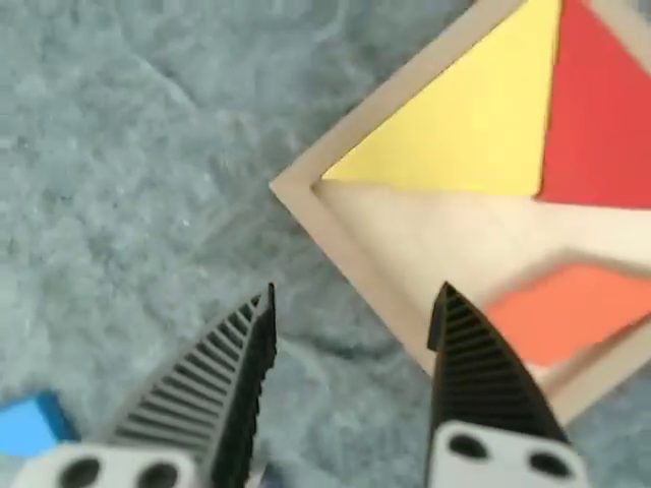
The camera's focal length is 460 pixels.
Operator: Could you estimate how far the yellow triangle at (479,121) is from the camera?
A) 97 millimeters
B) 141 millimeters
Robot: B
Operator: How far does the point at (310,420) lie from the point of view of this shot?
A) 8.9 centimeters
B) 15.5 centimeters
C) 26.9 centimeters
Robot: B
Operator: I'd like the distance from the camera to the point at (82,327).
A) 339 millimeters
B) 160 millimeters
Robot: B
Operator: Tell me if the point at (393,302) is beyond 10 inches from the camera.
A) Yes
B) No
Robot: B
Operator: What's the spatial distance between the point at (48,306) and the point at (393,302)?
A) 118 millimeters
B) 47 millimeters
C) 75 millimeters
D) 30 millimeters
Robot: A
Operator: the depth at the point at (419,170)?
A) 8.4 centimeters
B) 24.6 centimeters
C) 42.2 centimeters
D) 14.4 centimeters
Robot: D
